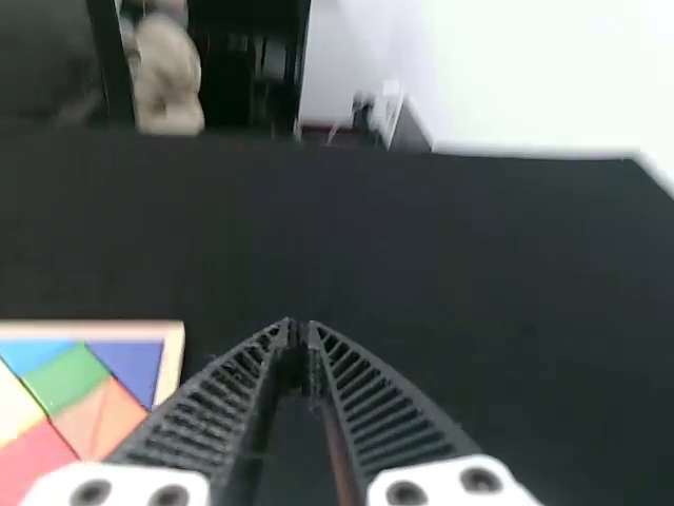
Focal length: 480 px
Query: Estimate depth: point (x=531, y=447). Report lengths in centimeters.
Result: 28
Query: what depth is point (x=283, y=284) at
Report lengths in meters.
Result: 0.33
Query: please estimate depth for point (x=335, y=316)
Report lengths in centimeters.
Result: 32
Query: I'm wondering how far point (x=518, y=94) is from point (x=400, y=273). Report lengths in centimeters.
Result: 94
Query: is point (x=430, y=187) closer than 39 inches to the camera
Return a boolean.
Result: True
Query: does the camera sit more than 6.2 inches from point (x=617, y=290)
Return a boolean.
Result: True
